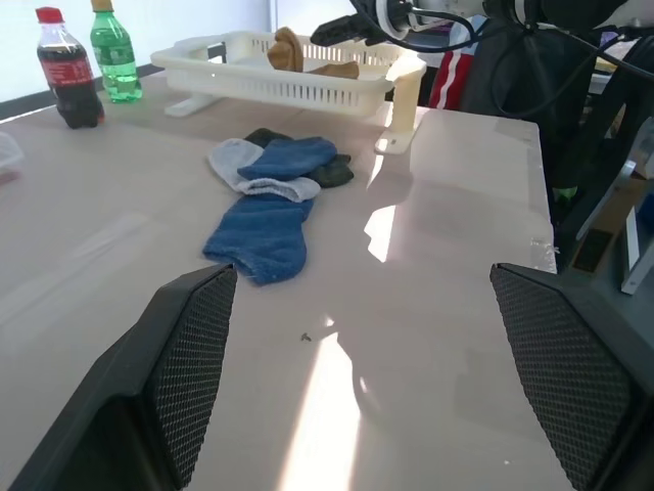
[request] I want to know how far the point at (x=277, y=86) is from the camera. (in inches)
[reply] About 20.7 in.
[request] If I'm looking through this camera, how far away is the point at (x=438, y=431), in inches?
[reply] I'd estimate 9.6 in.
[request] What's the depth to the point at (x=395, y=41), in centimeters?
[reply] 49.6 cm or so.
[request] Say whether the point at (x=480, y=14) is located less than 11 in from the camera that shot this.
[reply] No.
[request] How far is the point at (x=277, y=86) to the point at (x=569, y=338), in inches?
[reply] Looks like 20.5 in.
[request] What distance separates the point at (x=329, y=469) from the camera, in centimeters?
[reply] Depth: 22.4 cm.
